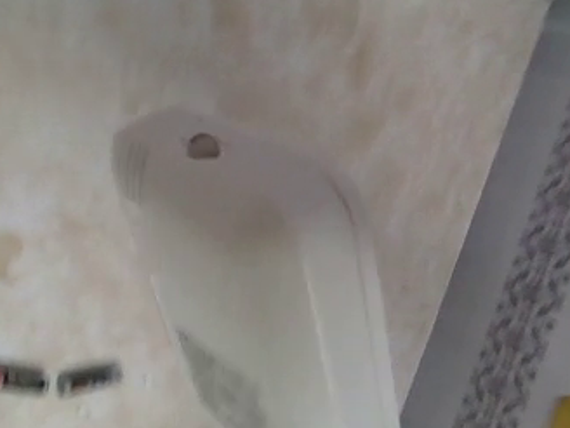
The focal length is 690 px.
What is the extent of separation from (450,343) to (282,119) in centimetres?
49.4

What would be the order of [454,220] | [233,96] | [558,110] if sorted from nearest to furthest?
[233,96] → [454,220] → [558,110]

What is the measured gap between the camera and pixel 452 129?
0.704m

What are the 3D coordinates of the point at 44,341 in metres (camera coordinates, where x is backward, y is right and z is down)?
(-0.372, -0.132, 0.070)

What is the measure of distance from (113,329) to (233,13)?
0.205m

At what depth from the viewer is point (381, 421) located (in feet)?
0.359

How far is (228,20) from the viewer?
1.347 ft

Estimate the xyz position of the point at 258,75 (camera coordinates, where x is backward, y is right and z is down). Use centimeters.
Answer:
(-44.8, -1.8, -9.1)

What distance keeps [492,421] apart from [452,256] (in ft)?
0.662

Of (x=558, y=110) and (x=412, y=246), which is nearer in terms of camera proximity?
(x=412, y=246)

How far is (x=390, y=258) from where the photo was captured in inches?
26.46

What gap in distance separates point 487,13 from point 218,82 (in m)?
0.386

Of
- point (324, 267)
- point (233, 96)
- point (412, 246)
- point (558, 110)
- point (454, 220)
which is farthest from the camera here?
point (558, 110)

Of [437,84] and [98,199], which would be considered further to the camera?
[437,84]

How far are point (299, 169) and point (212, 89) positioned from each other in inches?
13.17

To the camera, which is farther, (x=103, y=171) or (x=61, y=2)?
(x=103, y=171)

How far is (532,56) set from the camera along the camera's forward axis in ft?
2.930

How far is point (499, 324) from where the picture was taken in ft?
2.768

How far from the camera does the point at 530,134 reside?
87.4 centimetres

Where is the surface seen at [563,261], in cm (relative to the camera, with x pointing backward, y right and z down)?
(-82.1, 32.6, 5.5)

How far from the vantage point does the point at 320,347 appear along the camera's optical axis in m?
0.097

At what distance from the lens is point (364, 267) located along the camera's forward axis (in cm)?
9.6

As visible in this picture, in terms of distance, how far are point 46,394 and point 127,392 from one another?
64mm
